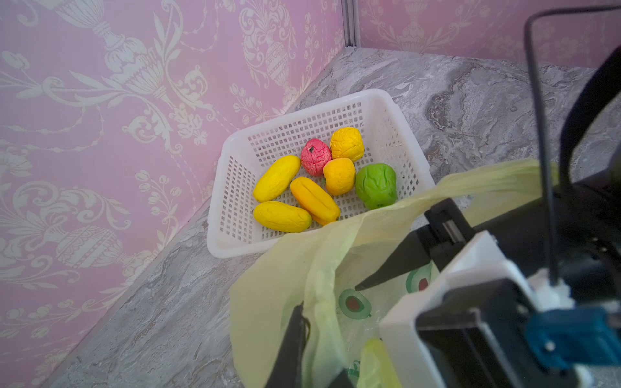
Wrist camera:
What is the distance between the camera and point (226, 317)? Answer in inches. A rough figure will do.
Estimated at 15 in.
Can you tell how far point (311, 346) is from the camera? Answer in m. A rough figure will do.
The depth is 0.07 m.
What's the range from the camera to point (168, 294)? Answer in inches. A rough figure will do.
Its depth is about 17 in.
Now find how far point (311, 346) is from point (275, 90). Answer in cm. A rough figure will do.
approx 62 cm
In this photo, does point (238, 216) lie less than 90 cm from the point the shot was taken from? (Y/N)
Y
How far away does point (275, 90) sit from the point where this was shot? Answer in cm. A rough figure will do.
Approximately 60 cm.
